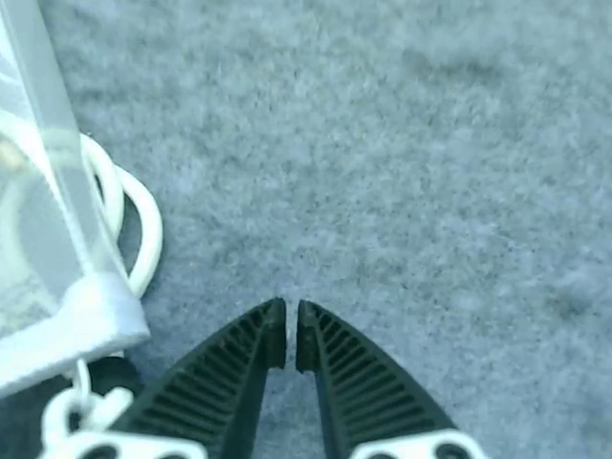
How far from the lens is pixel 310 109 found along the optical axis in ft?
0.476

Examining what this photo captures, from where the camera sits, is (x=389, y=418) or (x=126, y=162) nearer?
(x=389, y=418)

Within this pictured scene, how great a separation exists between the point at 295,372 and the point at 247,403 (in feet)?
0.131

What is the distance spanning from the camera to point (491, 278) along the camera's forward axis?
0.139m

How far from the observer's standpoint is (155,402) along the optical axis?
85 millimetres

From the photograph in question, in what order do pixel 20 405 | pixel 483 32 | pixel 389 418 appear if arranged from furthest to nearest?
pixel 483 32
pixel 20 405
pixel 389 418

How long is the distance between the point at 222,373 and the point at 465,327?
3.13 inches

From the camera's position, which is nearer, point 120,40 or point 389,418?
point 389,418

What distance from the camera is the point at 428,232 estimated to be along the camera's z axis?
0.461 ft

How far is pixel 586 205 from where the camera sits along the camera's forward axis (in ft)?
0.471

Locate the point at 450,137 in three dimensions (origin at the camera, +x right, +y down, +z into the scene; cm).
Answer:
(4.5, -3.1, 14.5)

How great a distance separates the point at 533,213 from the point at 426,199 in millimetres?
36

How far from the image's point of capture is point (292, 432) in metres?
0.130

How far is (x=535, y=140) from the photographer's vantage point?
14.6 cm

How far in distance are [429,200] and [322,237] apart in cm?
3.8

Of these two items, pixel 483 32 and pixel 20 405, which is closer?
pixel 20 405

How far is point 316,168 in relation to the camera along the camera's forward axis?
0.467ft

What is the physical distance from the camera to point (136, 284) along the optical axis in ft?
0.432

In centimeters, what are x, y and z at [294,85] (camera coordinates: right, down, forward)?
(-0.8, -4.9, 14.6)

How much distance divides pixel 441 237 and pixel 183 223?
8.4 cm

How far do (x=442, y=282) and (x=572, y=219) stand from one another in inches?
1.91

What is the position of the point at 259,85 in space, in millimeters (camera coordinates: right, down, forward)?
(-19, -49, 146)

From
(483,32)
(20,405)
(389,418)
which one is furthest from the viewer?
(483,32)
